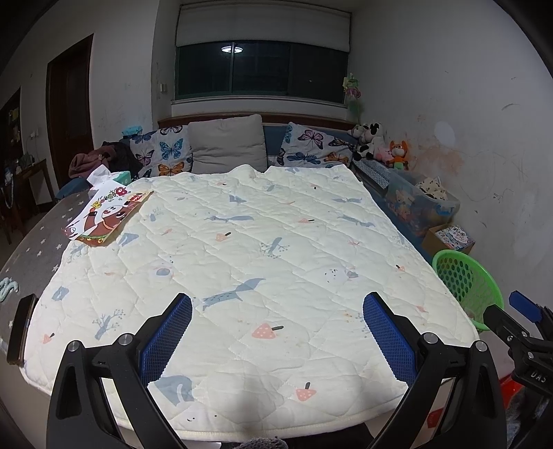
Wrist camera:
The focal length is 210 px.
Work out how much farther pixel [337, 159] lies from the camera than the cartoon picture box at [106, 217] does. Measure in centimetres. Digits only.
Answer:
119
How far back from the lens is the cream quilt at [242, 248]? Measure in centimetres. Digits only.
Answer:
37
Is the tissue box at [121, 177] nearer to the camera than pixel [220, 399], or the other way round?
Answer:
pixel [220, 399]
